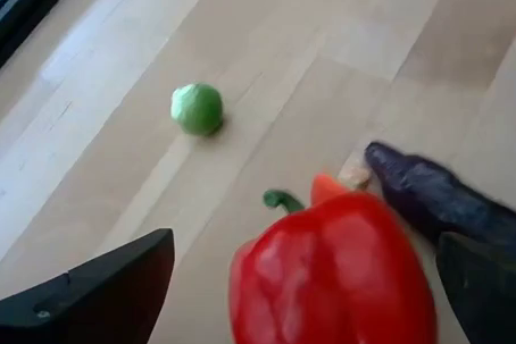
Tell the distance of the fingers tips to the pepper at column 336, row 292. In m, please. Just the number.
0.02
